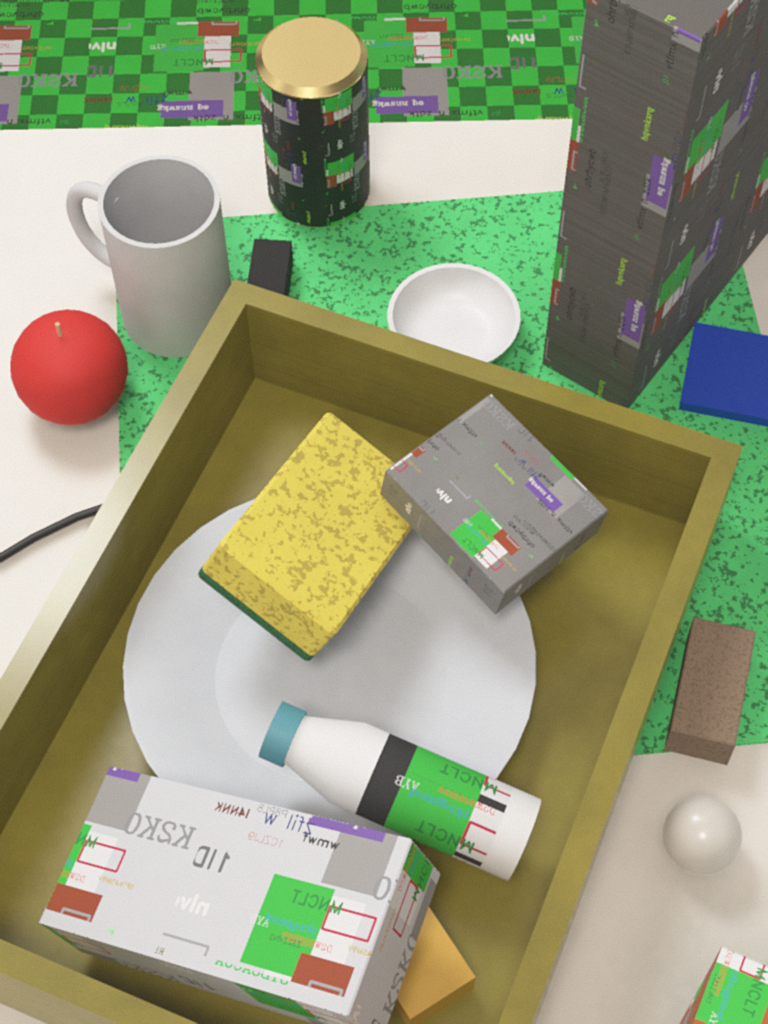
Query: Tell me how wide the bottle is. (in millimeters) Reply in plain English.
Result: To fit around the bottle, the fingers should spread 42 millimetres.
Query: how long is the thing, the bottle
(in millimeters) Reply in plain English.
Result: The length of the bottle is about 135 millimetres.
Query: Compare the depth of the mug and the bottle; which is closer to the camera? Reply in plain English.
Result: For the mug versus the bottle, closer to the camera is the bottle.
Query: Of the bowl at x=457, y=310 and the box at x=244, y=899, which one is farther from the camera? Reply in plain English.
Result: Between the bowl at x=457, y=310 and the box at x=244, y=899, the one that lies farther from the camera is the bowl.
